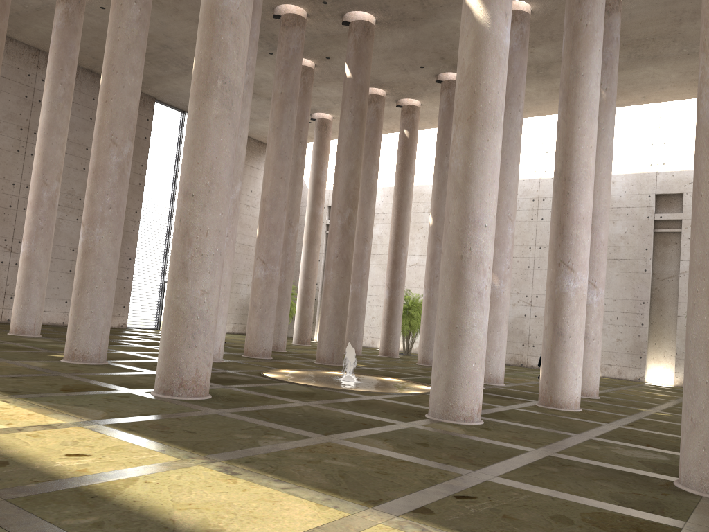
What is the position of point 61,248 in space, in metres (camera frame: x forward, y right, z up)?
(24.56, -11.70, 0.71)

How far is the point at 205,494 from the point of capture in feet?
14.8

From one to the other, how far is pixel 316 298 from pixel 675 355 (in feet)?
57.2

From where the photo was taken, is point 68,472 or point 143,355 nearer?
point 68,472

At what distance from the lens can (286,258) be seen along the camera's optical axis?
2162cm

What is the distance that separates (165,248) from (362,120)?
14.5m

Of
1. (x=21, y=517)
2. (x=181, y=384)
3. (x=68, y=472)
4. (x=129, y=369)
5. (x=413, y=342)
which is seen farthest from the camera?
(x=413, y=342)

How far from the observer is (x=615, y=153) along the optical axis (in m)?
25.2

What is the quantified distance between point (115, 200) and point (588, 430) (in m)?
9.77

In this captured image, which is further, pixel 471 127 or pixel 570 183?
pixel 570 183

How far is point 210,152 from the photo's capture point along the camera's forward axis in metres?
9.17

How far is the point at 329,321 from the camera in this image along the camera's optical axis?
1766 cm

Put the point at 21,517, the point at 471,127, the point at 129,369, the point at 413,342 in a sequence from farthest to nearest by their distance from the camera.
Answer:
1. the point at 413,342
2. the point at 129,369
3. the point at 471,127
4. the point at 21,517

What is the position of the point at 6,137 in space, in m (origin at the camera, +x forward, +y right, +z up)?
(22.72, -12.88, 4.75)

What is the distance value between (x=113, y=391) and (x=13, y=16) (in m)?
17.8

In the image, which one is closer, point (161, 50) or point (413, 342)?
point (161, 50)

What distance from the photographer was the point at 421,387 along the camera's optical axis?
541 inches

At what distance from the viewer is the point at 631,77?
69.1ft

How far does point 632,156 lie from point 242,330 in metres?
20.5

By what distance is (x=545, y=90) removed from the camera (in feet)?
75.1

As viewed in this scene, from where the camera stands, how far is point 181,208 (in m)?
9.17

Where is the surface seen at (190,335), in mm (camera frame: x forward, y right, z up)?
(8935, -2393, -1013)

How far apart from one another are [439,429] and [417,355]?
19.5 meters
